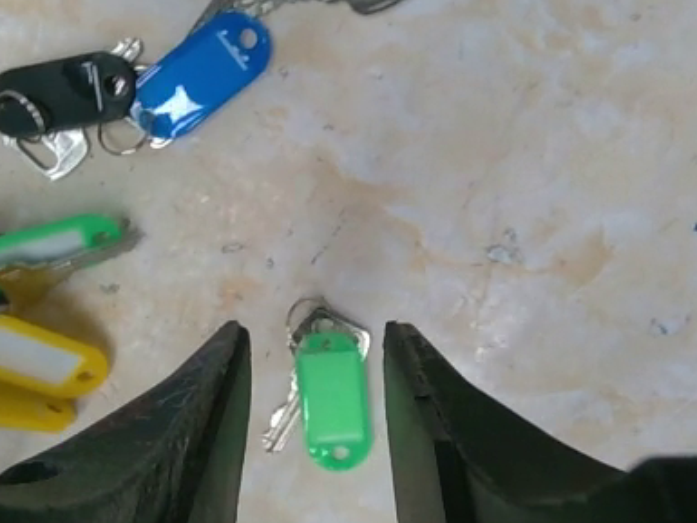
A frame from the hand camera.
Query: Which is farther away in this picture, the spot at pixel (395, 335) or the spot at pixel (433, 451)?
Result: the spot at pixel (395, 335)
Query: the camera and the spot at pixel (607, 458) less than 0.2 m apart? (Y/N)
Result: N
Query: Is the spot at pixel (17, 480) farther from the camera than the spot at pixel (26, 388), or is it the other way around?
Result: the spot at pixel (26, 388)
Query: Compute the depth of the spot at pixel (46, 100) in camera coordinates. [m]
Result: 0.214 m
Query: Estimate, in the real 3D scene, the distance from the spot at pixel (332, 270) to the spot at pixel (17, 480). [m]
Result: 0.168 m
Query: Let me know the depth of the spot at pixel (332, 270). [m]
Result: 0.231 m
